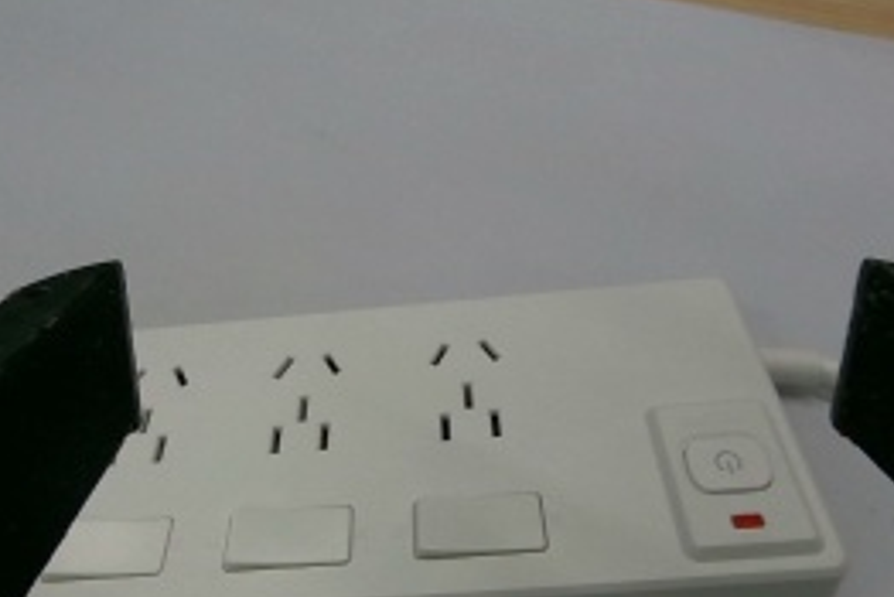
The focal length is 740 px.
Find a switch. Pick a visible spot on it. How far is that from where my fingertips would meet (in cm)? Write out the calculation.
Where the fingertips would meet: at (473, 278), depth ≈ 11.2 cm
Switch: at (469, 527), depth ≈ 16.6 cm
Forward = object depth - fingertip depth = 16.6 - 11.2 = 5.4 cm
Right of the fingertips ≈ 0.3 cm
Down from the fingertips ≈ 5.9 cm
Total distance = √(forward² + right² + down²) = √(5.4² + 0.3² + 5.9²) = 8.0 cm
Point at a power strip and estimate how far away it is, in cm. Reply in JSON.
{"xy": [472, 469], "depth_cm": 17.7}
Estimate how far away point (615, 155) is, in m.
0.296
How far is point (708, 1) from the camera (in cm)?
40.4
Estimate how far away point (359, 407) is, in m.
0.194
